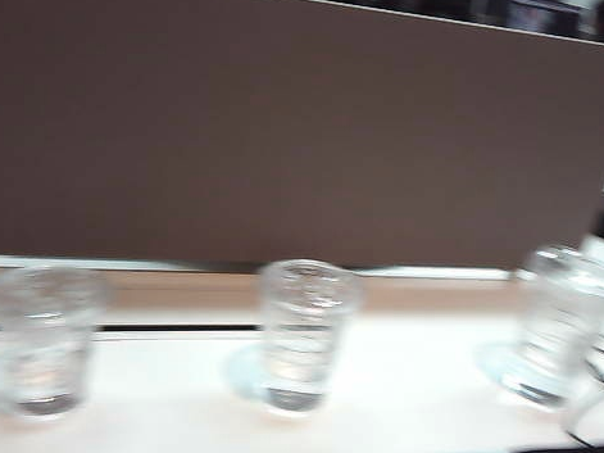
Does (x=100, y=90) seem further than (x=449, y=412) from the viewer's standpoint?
Yes

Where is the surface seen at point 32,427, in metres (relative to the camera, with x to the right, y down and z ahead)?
(-0.218, 0.164, 0.477)

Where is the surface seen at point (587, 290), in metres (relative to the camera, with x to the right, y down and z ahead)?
(0.259, 0.058, 0.519)

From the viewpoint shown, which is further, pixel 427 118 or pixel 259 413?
pixel 427 118

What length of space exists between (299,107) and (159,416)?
0.37 meters

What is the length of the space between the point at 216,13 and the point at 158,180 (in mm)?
196

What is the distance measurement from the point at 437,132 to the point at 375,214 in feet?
0.43

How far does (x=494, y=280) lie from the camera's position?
864 mm

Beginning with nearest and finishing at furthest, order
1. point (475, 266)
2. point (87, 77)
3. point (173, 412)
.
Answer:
point (173, 412) → point (87, 77) → point (475, 266)

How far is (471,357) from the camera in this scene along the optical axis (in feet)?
2.15

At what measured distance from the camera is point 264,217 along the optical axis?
731 mm

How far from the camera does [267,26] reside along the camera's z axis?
2.069 feet

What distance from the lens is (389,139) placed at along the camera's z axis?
0.71m

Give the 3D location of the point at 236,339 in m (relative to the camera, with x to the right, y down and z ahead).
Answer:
(-0.071, 0.123, 0.630)

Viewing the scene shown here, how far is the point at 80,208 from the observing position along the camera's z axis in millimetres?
683

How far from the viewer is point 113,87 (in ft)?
2.07

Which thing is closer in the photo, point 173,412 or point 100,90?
point 173,412

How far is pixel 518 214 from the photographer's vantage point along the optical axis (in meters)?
0.80

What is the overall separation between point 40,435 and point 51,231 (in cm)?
28.4

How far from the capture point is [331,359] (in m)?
0.51

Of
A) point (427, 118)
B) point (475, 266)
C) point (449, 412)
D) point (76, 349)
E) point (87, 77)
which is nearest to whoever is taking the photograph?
point (76, 349)

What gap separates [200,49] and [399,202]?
1.009 feet

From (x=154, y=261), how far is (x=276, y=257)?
161 mm
